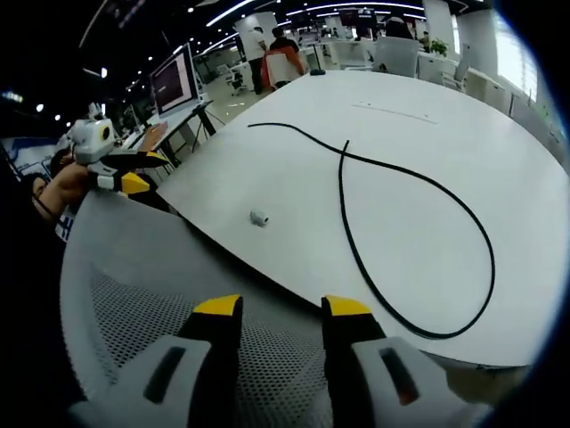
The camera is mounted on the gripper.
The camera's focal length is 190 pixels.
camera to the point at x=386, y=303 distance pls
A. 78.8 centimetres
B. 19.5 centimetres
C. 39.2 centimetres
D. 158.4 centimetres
B.
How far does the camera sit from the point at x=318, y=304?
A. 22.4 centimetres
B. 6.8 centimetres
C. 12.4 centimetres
A.
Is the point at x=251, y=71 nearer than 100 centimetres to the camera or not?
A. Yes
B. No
B.
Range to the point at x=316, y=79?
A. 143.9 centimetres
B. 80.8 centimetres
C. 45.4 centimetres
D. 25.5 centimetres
B.
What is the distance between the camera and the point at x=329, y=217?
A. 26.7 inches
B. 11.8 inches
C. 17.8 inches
B.
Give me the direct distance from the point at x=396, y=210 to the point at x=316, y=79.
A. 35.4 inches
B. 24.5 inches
A.
